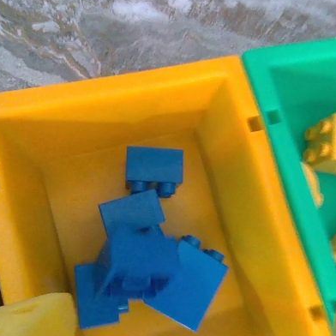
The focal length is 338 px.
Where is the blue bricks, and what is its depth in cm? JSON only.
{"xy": [140, 254], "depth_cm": 15.3}
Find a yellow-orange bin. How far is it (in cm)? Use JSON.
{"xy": [17, 117], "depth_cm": 13.3}
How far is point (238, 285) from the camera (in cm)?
21.5
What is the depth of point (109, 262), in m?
0.15
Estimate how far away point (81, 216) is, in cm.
20.1
